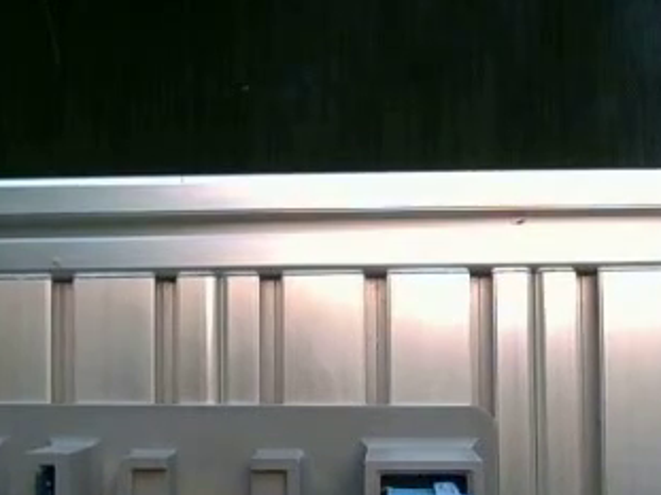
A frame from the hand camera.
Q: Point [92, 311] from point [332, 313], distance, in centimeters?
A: Somewhere around 9 centimeters.
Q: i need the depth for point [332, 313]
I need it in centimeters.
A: About 32 centimeters.
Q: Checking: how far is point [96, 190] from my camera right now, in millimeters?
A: That's 322 millimeters.
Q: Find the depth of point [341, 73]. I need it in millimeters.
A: Its depth is about 1136 millimeters.
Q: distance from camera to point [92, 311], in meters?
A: Somewhere near 0.32 meters.
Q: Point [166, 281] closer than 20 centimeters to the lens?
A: no
